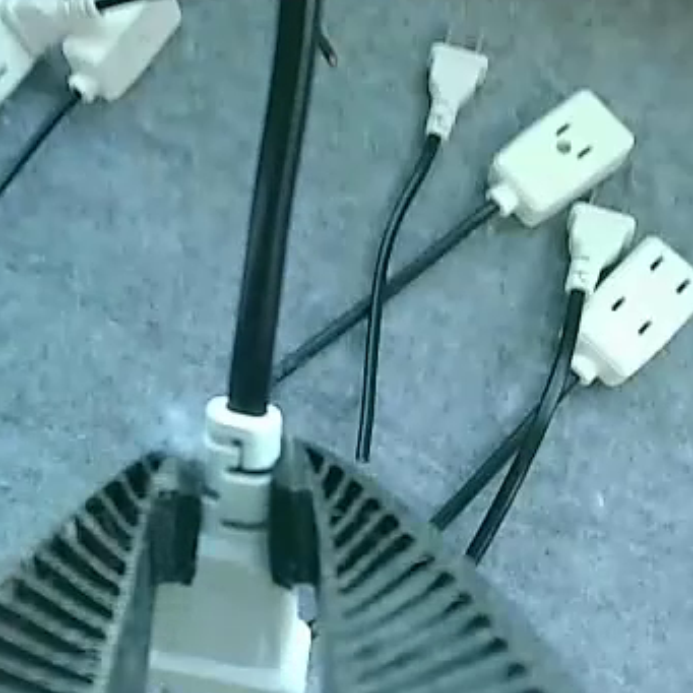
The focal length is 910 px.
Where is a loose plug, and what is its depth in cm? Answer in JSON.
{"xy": [454, 78], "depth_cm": 35.7}
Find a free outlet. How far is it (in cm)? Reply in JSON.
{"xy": [563, 149], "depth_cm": 33.9}
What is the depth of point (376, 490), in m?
0.114
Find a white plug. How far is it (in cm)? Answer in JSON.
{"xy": [230, 631], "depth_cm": 12.8}
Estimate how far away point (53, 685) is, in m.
0.084
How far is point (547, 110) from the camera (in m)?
0.366
